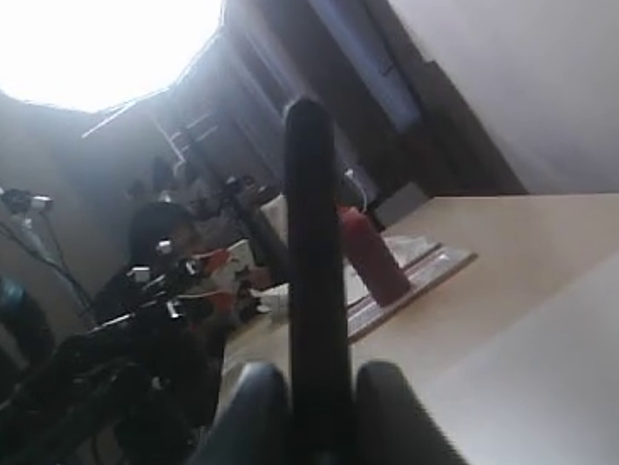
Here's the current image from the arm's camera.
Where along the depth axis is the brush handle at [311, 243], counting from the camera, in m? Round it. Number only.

0.12

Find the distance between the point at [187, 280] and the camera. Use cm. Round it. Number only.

183

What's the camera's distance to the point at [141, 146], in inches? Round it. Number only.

176

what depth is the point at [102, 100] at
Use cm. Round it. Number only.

262

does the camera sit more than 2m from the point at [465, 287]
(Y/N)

N

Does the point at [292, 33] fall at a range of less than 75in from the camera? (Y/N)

N

